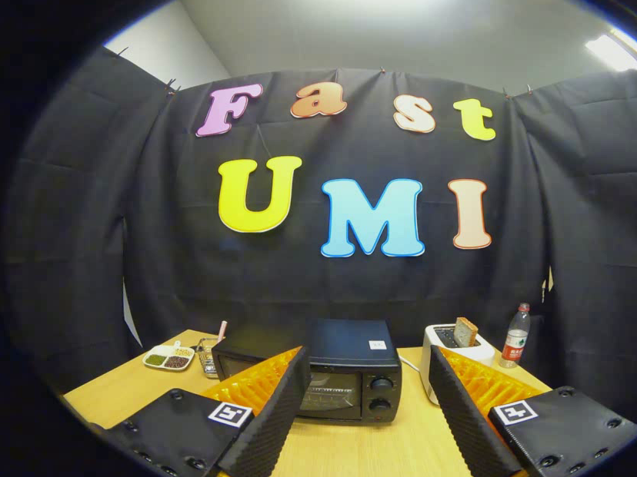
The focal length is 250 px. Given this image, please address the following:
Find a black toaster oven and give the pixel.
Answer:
(344,371)

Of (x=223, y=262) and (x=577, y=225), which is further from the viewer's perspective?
(x=223, y=262)

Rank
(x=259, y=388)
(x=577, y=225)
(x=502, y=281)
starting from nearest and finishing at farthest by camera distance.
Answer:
(x=259, y=388), (x=577, y=225), (x=502, y=281)

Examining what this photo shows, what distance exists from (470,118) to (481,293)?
2.708ft

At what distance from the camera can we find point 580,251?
41.4 centimetres

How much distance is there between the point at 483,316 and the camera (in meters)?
0.713

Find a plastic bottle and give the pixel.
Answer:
[516, 336]

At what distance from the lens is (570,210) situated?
1.518 feet

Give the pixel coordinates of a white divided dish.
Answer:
(168, 357)

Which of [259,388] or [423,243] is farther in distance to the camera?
[423,243]

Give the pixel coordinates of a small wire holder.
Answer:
(208, 354)

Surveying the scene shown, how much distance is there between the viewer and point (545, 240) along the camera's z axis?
0.589 m

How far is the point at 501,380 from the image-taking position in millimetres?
70

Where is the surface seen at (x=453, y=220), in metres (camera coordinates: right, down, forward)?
(0.463, -0.079, 0.767)

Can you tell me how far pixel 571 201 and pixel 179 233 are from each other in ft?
4.582

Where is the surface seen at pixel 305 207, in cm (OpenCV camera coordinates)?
(-4.5, -12.0, 82.7)

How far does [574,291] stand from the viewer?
414 mm

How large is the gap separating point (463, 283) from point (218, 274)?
876 mm

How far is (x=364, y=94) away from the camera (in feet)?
2.750

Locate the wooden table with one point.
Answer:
(351, 459)

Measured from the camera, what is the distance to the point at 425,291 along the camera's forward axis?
763 mm

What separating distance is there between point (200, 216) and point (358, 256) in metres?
0.611

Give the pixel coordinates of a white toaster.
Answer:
[475, 353]
